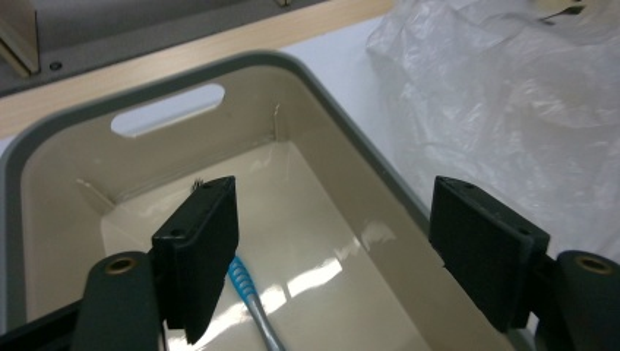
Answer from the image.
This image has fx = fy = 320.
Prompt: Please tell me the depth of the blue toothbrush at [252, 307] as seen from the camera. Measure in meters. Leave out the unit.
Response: 0.207

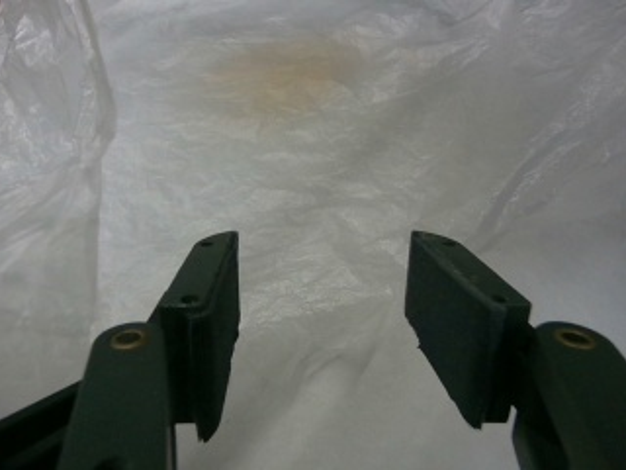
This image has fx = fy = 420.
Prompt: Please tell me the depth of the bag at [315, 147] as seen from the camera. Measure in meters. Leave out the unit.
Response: 0.246

